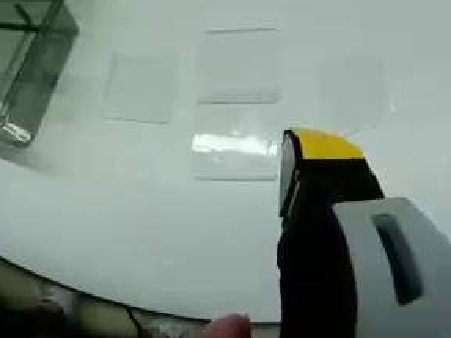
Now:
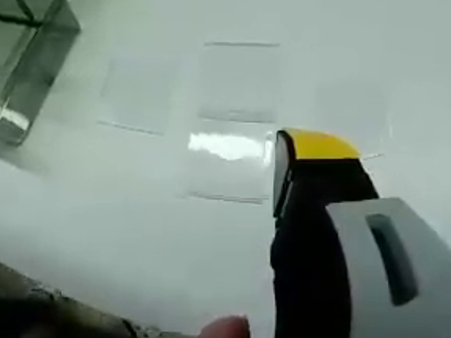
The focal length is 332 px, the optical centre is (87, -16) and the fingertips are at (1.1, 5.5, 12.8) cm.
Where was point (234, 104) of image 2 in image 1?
[236, 87]
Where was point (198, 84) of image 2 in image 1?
[200, 73]
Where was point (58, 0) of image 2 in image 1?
[56, 3]
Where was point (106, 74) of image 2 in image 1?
[108, 71]
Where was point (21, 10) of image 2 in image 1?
[19, 16]
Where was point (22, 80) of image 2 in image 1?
[26, 83]
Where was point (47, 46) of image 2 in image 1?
[49, 48]
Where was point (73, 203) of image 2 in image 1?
[84, 199]
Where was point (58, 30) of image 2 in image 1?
[58, 32]
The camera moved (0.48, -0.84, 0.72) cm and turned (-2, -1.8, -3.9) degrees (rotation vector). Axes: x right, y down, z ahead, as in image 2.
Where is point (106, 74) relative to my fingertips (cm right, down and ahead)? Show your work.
Match in image 1: (108, 71)
Lens distortion: small
With the camera's turn undone = (108, 71) rotated by (2, 1.8, 3.9) degrees = (113, 60)
Shift in y = 60 − 74 = -14 px
Pixels from centre = 60 − (-16) = 76 px
Depth = (focal length × move down − pixels from centre × move ahead) / shift = (332 × (-0.84) − 76 × 0.72) / (-14) = (-278.88 − 54.72) / (-14) = -333.6 / (-14) = 23.8 cm
Right of the camera ≈ 1.4 cm
Down from the camera ≈ 6.7 cm
Offset = (right, down, depth) − fingertips = (1.4, 6.7, 23.8) − (1.1, 5.5, 12.8) = (0.3, 1.2, 11.0) cm
Between the fingers? no
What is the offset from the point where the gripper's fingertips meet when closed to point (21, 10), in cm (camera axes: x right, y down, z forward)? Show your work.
Match in image 1: (19, 16)
Lens distortion: small
With the camera's turn undone = (19, 16) rotated by (2, 1.8, 3.9) degrees = (28, 0)
Shift in y = 0 − 10 = -10 px
Pixels from centre = 0 − (-16) = 16 px
Depth = (focal length × move down − pixels from centre × move ahead) / shift = (332 × (-0.84) − 16 × 0.72) / (-10) = (-278.88 − 11.52) / (-10) = -290.4 / (-10) = 29.0 cm
Right of the camera = (x − centre x) × depth / focal length = (21 − 87) × 29.0 / 332 = -5.8 cm
Down from the camera = (y − centre y) × depth / focal length = (10 − (-16)) × 29.0 / 332 = 2.3 cm
Offset = (right, down, depth) − fingertips = (-5.8, 2.3, 29.0) − (1.1, 5.5, 12.8) = (-6.9, -3.2, 16.2) cm
Between the fingers? no
